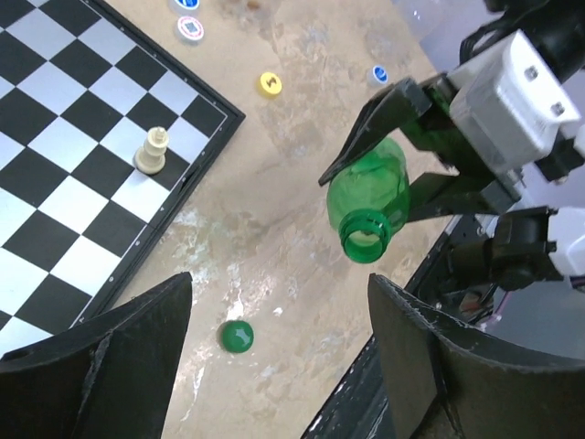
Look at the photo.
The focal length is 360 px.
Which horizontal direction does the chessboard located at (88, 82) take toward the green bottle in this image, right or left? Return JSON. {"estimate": "right"}
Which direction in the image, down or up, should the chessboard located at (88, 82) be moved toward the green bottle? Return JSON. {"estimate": "down"}
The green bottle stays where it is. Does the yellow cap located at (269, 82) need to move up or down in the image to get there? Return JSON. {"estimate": "down"}
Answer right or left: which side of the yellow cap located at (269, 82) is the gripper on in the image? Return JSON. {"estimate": "right"}
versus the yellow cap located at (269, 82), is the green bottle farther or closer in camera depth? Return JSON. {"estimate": "closer"}
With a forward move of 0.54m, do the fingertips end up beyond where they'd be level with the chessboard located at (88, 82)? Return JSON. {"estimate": true}
